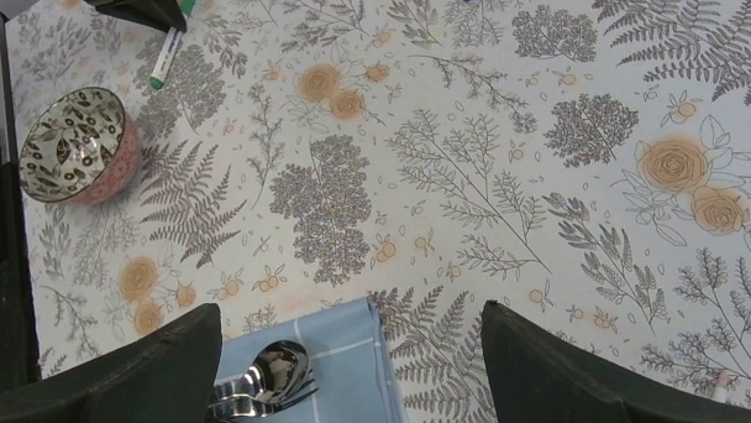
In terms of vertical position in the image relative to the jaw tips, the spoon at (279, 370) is further down.
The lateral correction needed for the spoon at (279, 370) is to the left.
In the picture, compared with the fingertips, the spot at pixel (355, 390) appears lower.
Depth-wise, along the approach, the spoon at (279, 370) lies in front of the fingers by 69 mm.
